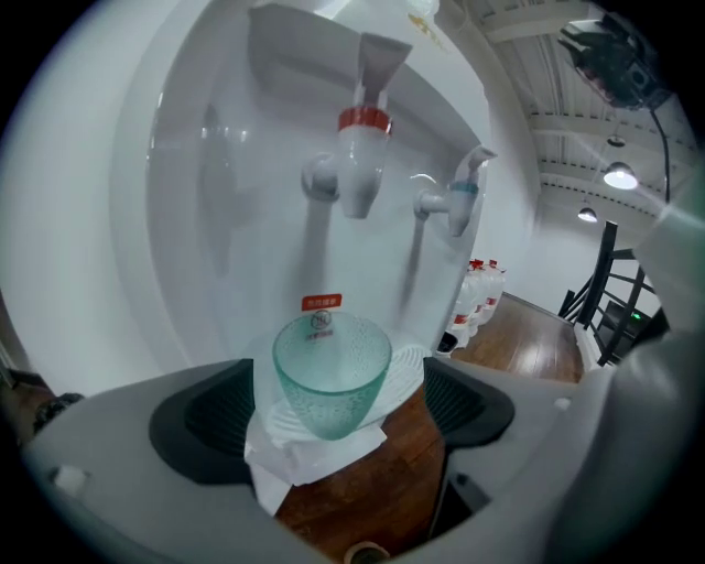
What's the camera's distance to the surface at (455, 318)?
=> Around 961 millimetres
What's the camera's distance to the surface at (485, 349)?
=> Around 1100 millimetres
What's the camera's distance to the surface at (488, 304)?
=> Around 1282 millimetres
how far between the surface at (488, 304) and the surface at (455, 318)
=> Around 672 millimetres
